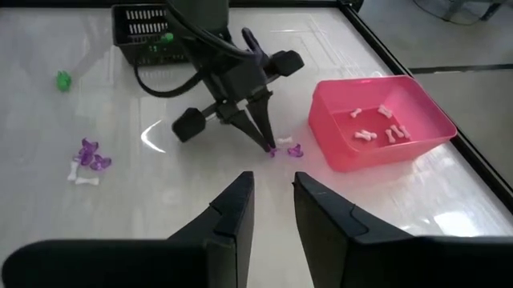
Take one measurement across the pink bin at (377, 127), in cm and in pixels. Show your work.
Physical span: about 19.6 cm
Opposite edges: (311, 131), (437, 106)
Span in pixels = sqrt((437 - 311)^2 + (131 - 106)^2) = 128 px
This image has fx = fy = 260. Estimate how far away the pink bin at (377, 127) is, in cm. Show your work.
Depth = focal length * physical span / span in pixels = 260 * 19.6 / 128 = 39.8 cm
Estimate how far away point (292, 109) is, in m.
0.434
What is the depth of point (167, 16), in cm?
24.9
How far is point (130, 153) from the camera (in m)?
0.340
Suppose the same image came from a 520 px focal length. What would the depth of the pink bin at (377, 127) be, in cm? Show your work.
Depth = focal length * physical span / span in pixels = 520 * 19.6 / 128 = 79.6 cm
